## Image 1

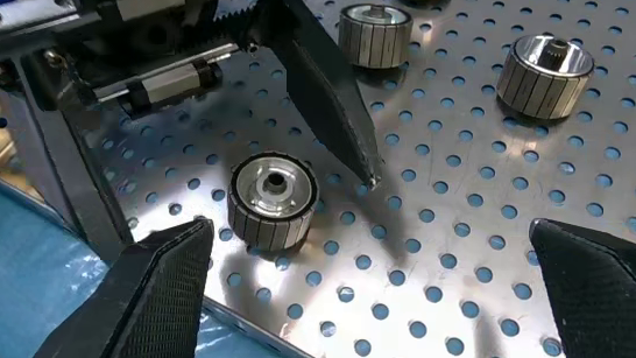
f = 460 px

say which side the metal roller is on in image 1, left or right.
right
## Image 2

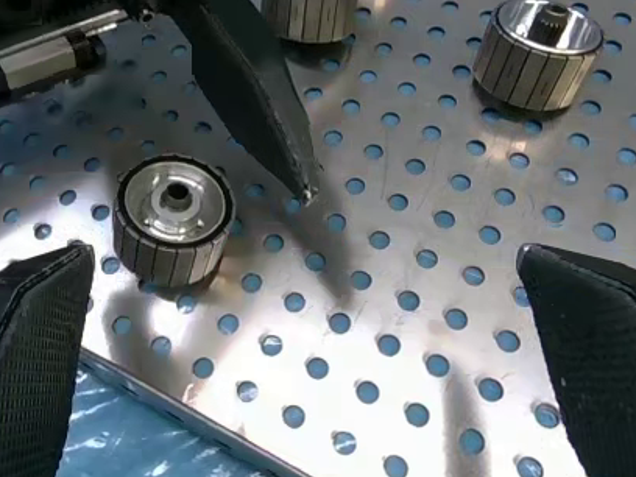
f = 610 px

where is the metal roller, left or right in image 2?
right
